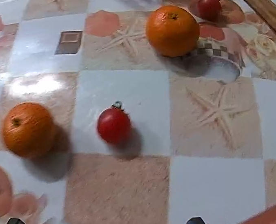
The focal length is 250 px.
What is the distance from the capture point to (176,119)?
0.547 ft

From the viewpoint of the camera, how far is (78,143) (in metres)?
0.161

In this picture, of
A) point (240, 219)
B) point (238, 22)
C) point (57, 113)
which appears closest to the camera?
point (240, 219)

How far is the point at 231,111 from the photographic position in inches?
6.64

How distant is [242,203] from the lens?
5.62 inches

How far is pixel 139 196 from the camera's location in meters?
0.146

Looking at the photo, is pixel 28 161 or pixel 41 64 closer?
pixel 28 161

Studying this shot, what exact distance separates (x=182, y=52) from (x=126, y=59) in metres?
0.042

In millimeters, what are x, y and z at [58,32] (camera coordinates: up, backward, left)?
(71, -203, 66)

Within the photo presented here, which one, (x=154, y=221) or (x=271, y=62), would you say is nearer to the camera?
(x=154, y=221)

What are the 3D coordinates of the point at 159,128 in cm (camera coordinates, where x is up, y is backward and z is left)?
(-1.1, -16.4, -1.4)

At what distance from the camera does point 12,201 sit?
0.145 meters

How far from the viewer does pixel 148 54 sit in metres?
0.189

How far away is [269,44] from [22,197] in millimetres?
230

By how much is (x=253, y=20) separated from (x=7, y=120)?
0.218 metres

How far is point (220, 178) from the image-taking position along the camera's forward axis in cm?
15.0

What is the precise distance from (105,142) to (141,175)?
32 millimetres

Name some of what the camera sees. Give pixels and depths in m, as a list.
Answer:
- red tomato [113, 125]: 0.147 m
